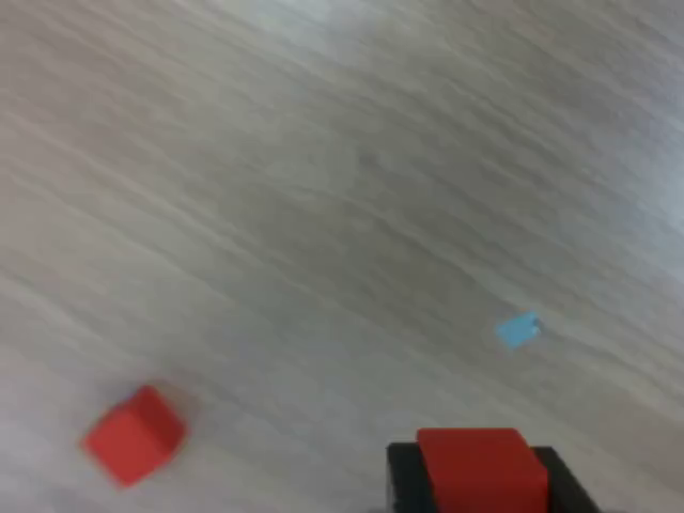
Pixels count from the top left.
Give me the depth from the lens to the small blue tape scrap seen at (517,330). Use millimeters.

Somewhere near 255 mm.

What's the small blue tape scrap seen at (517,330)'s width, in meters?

Probably around 0.011 m.

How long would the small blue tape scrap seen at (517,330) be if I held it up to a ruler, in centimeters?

1.6 cm.

